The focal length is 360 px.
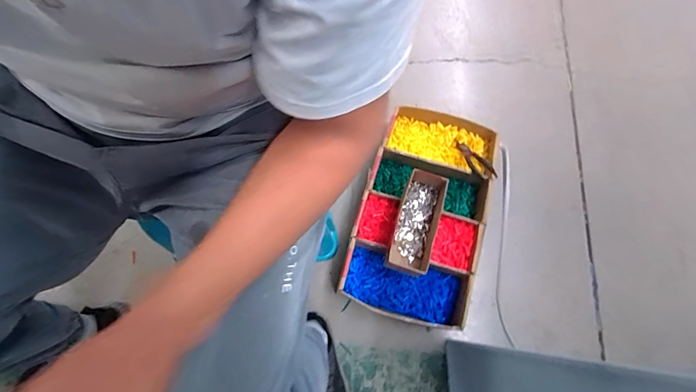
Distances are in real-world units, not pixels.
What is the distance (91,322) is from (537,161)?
3.997 ft

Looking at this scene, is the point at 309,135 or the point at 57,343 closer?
the point at 309,135

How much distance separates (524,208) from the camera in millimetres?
1080

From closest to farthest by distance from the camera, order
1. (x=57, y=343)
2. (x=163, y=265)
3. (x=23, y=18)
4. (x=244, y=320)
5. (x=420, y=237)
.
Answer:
(x=23, y=18) < (x=244, y=320) < (x=57, y=343) < (x=420, y=237) < (x=163, y=265)

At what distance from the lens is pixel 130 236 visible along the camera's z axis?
0.93m

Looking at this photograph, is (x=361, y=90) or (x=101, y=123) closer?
(x=361, y=90)

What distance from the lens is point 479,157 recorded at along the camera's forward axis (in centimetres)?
93.1

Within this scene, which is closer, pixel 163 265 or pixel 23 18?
pixel 23 18

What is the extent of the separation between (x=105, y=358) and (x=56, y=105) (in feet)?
0.89

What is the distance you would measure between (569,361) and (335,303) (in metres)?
0.50

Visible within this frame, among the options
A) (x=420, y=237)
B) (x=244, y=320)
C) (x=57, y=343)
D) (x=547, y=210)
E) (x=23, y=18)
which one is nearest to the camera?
(x=23, y=18)

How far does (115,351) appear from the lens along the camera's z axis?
0.795ft

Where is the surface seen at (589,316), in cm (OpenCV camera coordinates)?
(61.9, 31.0, 92.0)

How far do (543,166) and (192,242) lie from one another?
103.2 centimetres

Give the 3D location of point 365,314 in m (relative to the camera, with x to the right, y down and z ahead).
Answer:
(0.045, 0.295, 0.897)

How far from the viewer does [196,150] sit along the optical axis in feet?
1.21

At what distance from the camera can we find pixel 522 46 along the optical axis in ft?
3.99

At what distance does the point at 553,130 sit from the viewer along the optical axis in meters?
1.08

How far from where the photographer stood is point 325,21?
0.17 m

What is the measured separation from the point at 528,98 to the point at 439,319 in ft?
2.47

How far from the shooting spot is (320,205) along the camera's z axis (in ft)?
1.02

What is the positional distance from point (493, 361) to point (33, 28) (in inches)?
33.23

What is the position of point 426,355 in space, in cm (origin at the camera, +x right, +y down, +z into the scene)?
(19.1, 38.7, 86.8)
